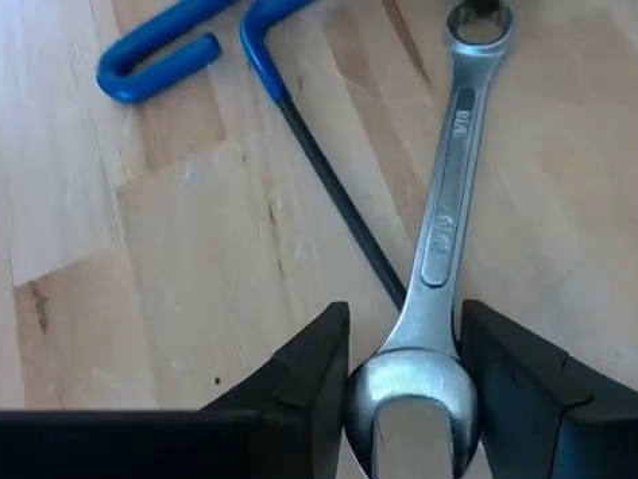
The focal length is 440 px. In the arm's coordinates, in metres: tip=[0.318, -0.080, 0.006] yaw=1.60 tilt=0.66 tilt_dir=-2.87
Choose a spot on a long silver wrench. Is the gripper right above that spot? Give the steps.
Long silver wrench: pixel (444, 231)
Going straight down, the gripper lands at: (412, 322)
Offset right in the picture ≈ 0.010 m
Offset up in the picture ≈ 0.025 m
Picture right, in the arm's axes = (cos(yaw), sin(yaw)) = (cos(1.60), sin(1.60)) = (-0.029, 1.000)
Picture up, in the arm's axes = (-sin(yaw), cos(yaw)) = (-1.000, -0.029)
Move = offset right · picture right + offset up · picture up = 0.010 · (-0.029, 1.000) + 0.025 · (-1.000, -0.029) = (-0.025, 0.009) m
Goal = tip + move = (0.318, -0.080) + (-0.025, 0.009) = (0.293, -0.071) m
Distance to move = √((-0.025)² + 0.009²) = 0.027 m
Lined up (within 0.02 m)? 0.027 ≥ 0.02, so no
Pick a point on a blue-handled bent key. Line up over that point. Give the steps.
Blue-handled bent key: pixel (159, 66)
Going straight down, the gripper lands at: (412, 322)
Offset right in the picture ≈ -0.086 m
Offset up in the picture ≈ 0.092 m
Picture right, in the arm's axes = (cos(yaw), sin(yaw)) = (cos(1.60), sin(1.60)) = (-0.029, 1.000)
Picture up, in the arm's axes = (-sin(yaw), cos(yaw)) = (-1.000, -0.029)
Move = offset right · picture right + offset up · picture up = -0.086 · (-0.029, 1.000) + 0.092 · (-1.000, -0.029) = (-0.090, -0.089) m
Goal = tip + move = (0.318, -0.080) + (-0.090, -0.089) = (0.228, -0.169) m
Distance to move = √((-0.090)² + (-0.089)²) = 0.127 m
Lined up before the move (within 0.02 m)? 0.127 ≥ 0.02, so no
